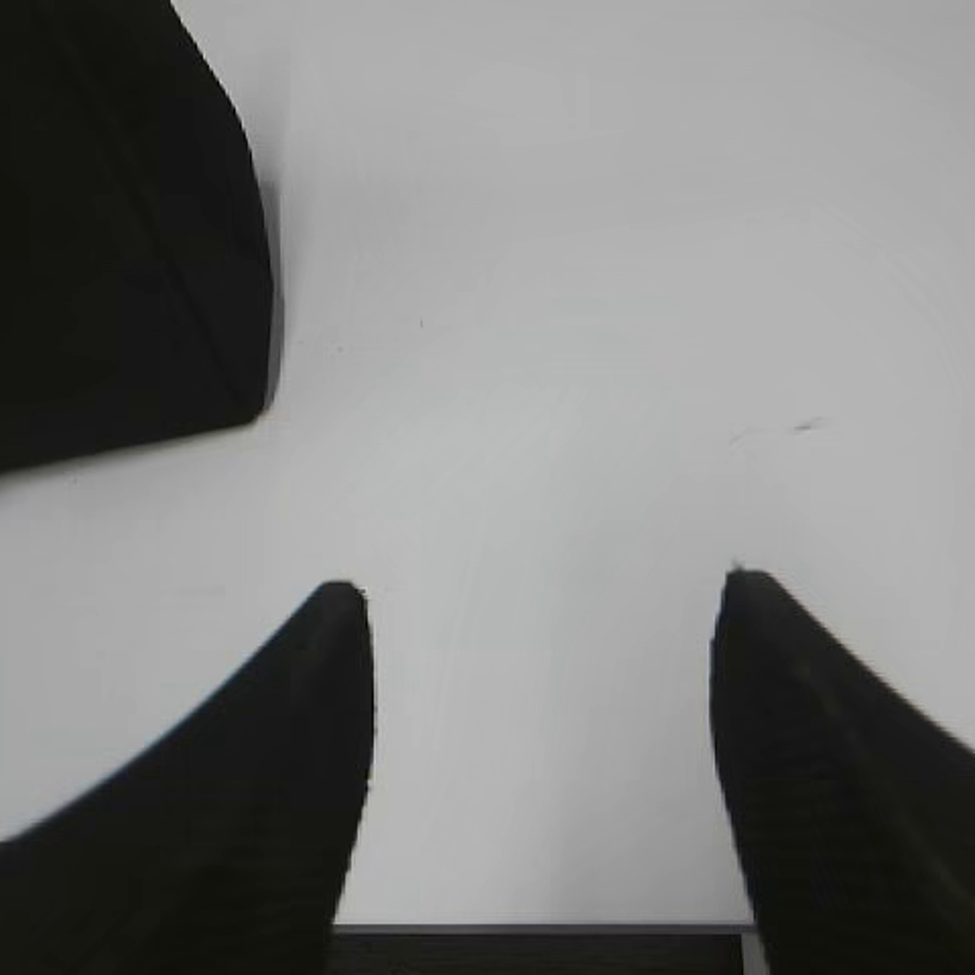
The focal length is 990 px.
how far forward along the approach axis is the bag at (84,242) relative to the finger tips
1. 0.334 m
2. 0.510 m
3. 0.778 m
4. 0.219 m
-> 4. 0.219 m
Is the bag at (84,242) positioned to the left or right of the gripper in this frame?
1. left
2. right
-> 1. left
